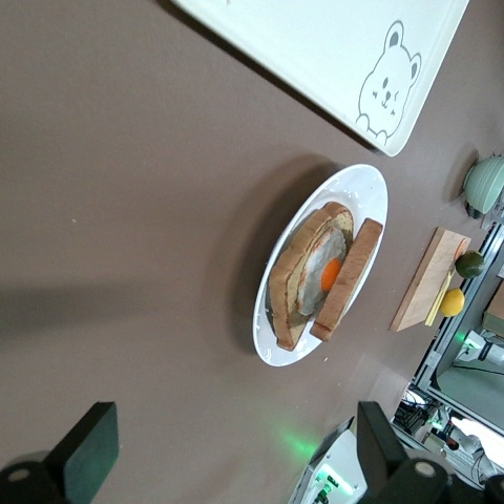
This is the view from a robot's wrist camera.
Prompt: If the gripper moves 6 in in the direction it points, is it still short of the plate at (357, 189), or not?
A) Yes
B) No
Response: A) Yes

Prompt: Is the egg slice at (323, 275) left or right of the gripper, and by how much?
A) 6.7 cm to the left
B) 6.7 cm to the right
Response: B) 6.7 cm to the right

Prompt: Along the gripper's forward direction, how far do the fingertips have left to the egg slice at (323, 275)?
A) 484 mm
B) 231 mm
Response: B) 231 mm

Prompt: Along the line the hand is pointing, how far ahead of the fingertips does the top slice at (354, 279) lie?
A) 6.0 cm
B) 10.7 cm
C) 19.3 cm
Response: C) 19.3 cm

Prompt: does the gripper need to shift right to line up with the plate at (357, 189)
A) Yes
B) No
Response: A) Yes

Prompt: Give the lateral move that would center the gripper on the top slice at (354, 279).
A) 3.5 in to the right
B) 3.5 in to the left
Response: A) 3.5 in to the right

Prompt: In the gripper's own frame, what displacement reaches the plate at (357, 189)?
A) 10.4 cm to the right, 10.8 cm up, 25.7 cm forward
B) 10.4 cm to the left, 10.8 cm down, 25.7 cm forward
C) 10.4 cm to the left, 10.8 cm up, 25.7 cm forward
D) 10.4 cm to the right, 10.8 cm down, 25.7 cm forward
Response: A) 10.4 cm to the right, 10.8 cm up, 25.7 cm forward

